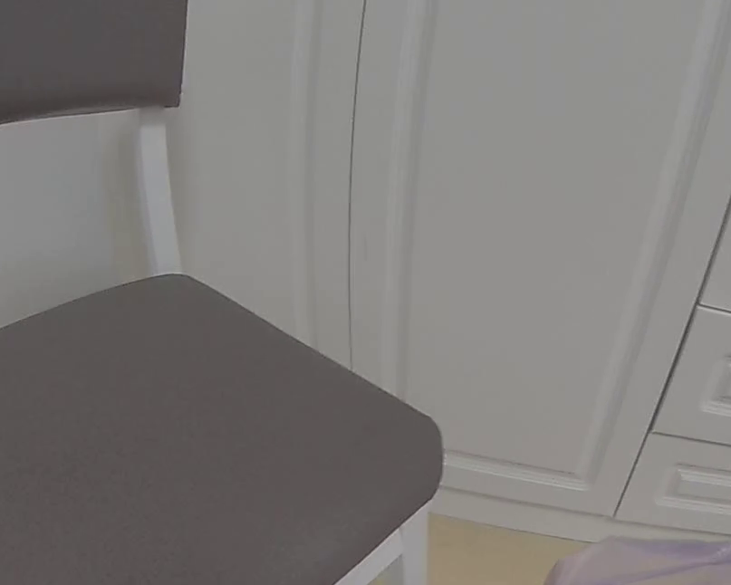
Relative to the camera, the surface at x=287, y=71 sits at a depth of 51.6 cm.
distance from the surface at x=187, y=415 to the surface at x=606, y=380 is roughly 44.5 cm
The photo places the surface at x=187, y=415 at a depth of 28.0 cm.
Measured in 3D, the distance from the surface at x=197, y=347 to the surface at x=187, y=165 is 34.5 cm.
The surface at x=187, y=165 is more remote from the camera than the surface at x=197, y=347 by 26.3 cm.
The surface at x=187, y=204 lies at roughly 63.6 cm from the camera.
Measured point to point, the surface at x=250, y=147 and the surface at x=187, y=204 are 12.8 cm apart.
